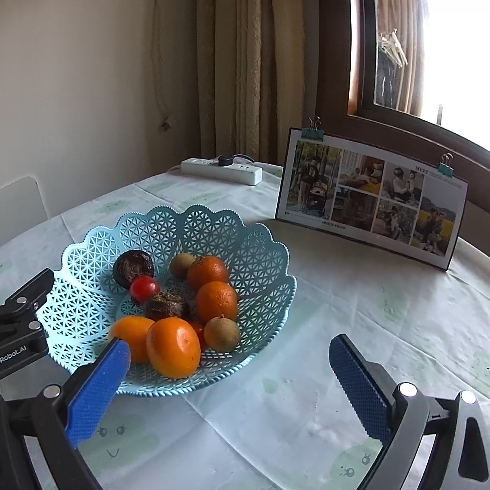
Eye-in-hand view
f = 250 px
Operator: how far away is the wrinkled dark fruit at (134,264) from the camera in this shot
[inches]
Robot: around 9.2 in
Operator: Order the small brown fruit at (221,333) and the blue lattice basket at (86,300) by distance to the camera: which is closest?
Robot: the small brown fruit
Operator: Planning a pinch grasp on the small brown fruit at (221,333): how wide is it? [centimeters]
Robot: around 2.6 cm
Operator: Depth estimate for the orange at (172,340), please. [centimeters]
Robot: around 14.5 cm
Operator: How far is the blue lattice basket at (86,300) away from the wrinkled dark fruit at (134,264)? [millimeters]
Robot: around 60 mm
